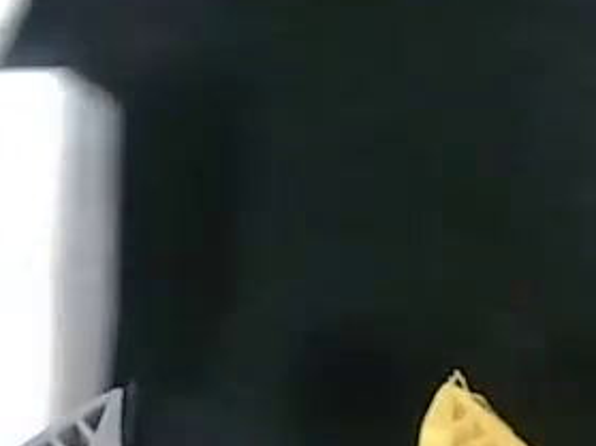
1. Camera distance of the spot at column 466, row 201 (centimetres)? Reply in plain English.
That's 14.9 cm.
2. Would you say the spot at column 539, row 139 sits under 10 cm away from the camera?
No.
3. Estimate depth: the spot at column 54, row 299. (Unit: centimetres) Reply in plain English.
About 13.4 cm.
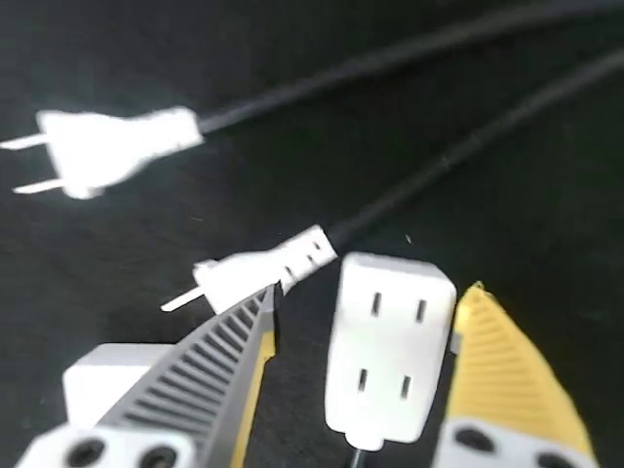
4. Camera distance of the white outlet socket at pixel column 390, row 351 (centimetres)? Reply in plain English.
That's 12.3 cm.
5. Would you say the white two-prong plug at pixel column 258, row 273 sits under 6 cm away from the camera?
No.
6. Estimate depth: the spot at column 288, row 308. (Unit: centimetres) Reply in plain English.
About 14.6 cm.
